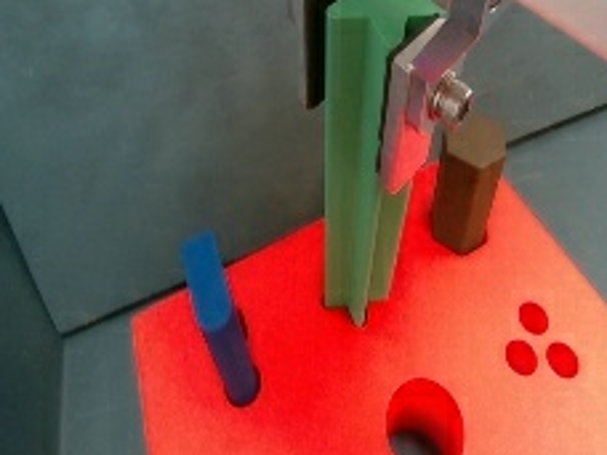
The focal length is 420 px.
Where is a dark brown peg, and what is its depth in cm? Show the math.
Position in the image: (467, 192)
Edge pixels: (436, 178), (497, 188)
Apparent span = sqrt((497 - 436)**2 + (188 - 178)**2) = 62 px
Real span ~ 3.1 cm
Distance from the camera = focal length * real span / apparent span = 420 * 3.1 / 62 = 21.0 cm
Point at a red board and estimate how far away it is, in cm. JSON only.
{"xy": [571, 437], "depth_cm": 18.6}
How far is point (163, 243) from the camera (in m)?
0.289
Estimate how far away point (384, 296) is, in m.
0.214
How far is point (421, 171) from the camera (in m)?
0.287
